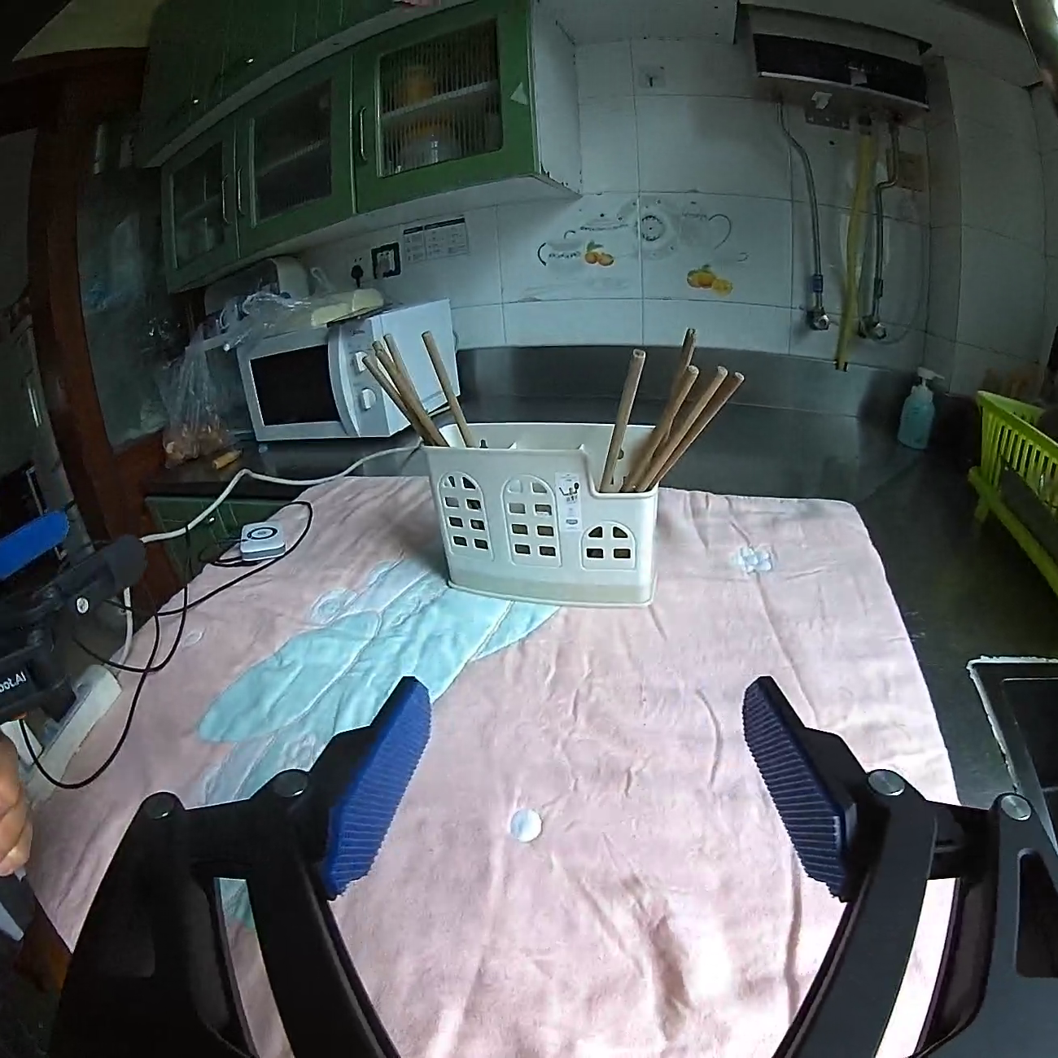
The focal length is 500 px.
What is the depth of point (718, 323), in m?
0.996
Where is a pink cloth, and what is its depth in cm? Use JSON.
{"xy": [663, 920], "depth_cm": 20.7}
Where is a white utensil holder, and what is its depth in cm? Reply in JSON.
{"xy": [527, 526], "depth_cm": 41.0}
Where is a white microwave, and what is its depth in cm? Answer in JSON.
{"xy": [310, 387], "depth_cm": 89.7}
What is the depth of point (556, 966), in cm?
18.7
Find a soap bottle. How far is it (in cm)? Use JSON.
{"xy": [916, 417], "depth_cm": 80.5}
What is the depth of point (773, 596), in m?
0.434
